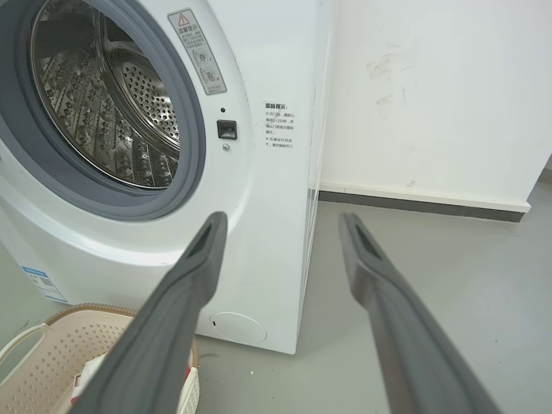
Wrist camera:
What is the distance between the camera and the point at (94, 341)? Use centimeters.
It's roughly 55.1 centimetres from the lens.
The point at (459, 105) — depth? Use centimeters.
I'd say 75.7 centimetres.
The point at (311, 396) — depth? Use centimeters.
Its depth is about 52.5 centimetres.
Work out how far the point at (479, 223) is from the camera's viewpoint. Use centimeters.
Its depth is about 91.5 centimetres.
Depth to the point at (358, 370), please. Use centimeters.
I'd estimate 56.1 centimetres.
